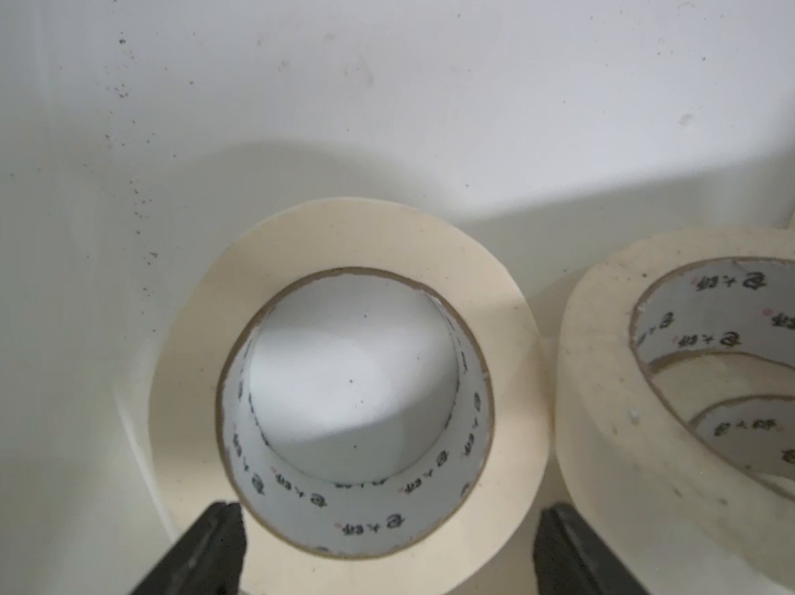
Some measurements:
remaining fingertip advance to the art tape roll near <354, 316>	7 cm
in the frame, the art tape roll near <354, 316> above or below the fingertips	above
